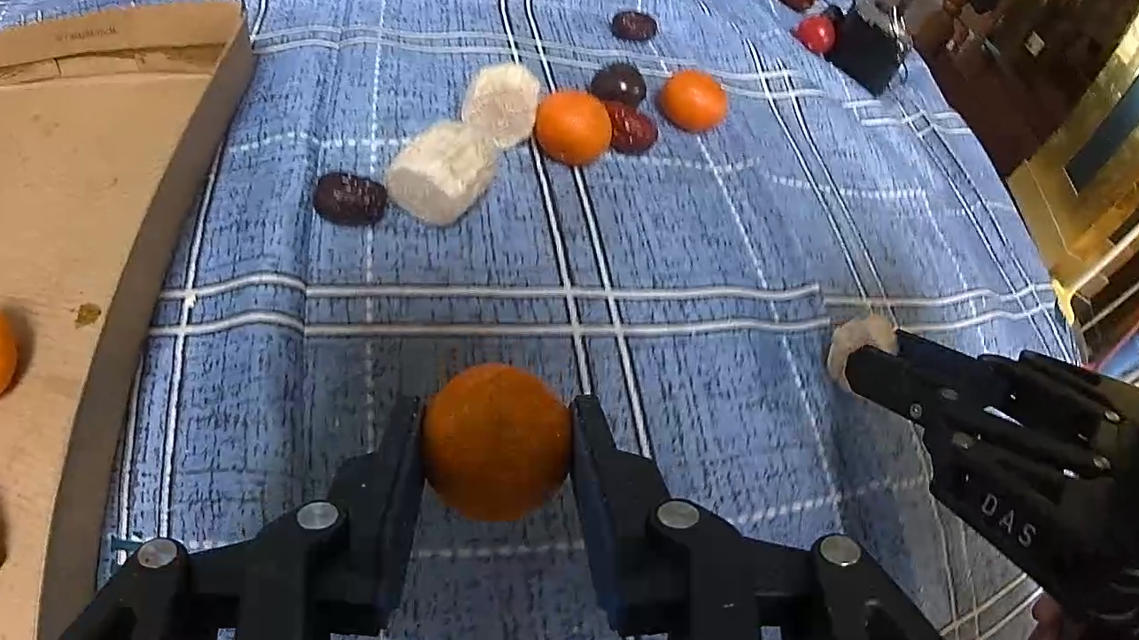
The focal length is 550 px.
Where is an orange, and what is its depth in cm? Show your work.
Location: (492, 429)
Opposite edges: (441, 389), (549, 496)
Span in pixels = sqrt((549 - 441)^2 + (496 - 389)^2) = 152 px
True span: about 3.1 cm
Distance from the camera = focal length * true span / span in pixels = 550 * 3.1 / 152 = 11.2 cm
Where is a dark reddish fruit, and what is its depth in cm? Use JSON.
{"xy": [621, 81], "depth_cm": 24.4}
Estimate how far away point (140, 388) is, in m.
0.15
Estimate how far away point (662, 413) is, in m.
0.17
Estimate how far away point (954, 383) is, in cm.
12.9
